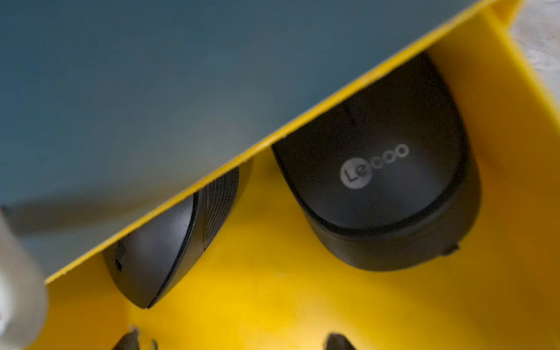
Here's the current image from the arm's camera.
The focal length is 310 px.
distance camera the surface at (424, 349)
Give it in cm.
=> Depth: 15.2 centimeters.
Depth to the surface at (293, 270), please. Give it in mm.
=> Close to 175 millimeters.
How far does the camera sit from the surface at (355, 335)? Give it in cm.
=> The depth is 16.2 centimeters.
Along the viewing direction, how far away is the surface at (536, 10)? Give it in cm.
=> It's 18.7 centimeters away.
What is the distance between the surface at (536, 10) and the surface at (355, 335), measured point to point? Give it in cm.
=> Around 19.2 centimeters, point to point.
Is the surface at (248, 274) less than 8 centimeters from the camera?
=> Nope
